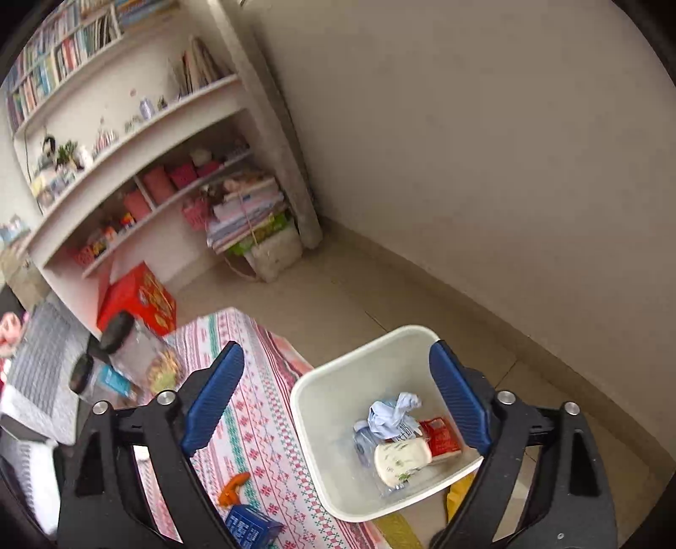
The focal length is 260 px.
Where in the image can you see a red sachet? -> column 441, row 437
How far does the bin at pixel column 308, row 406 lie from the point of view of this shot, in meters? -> 0.34 metres.
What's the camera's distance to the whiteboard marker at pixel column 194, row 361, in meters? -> I can't tell, because I don't see any whiteboard marker.
